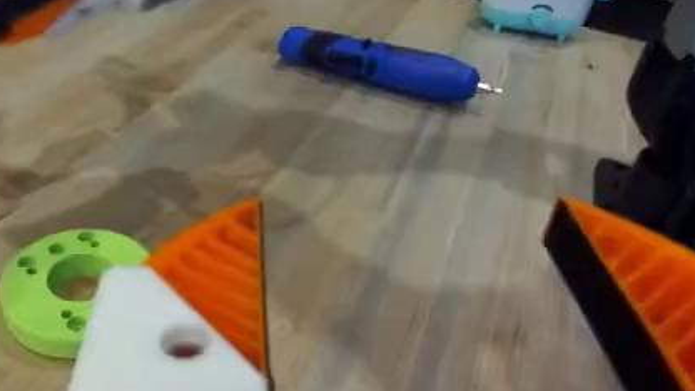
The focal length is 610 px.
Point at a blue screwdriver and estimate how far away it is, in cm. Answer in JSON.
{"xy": [425, 76], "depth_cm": 59.5}
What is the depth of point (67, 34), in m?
0.643
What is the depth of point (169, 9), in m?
0.729
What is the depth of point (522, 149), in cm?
56.5
